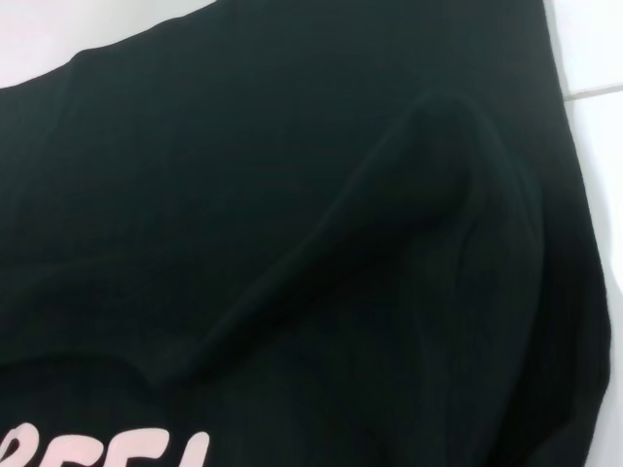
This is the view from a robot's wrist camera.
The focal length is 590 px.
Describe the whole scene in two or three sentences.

A dark piece of fabric, possibly a shirt, is spread over a white surface and fills most of the view. It has a raised fold running across it, and part of some pale pink lettering shows at the bottom left. A thin line crosses the white surface at the right edge.

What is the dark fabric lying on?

A white surface

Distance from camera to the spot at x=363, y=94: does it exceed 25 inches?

Nope

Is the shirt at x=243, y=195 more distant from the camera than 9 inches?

Yep

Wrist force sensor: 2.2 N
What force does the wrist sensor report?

The wrist sensor reports a force of 2.2 N.

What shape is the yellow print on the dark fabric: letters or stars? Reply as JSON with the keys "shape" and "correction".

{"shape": "letters", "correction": "The print is pale pink, not yellow."}

